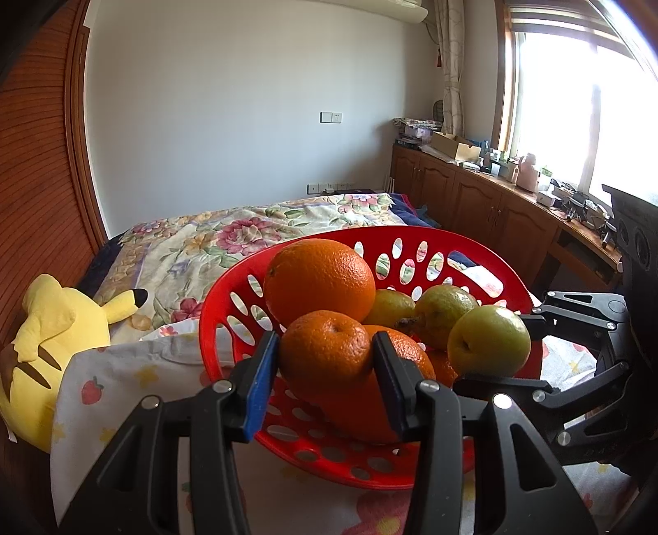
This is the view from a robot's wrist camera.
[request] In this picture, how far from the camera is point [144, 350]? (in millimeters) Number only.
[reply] 208
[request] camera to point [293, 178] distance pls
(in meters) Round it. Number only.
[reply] 1.87
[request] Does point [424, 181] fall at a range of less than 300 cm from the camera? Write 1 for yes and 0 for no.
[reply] 1
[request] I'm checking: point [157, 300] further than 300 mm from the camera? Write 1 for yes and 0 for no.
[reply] 1
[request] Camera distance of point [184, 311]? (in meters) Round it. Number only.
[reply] 0.61
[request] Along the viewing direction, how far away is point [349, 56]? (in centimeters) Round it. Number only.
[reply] 138
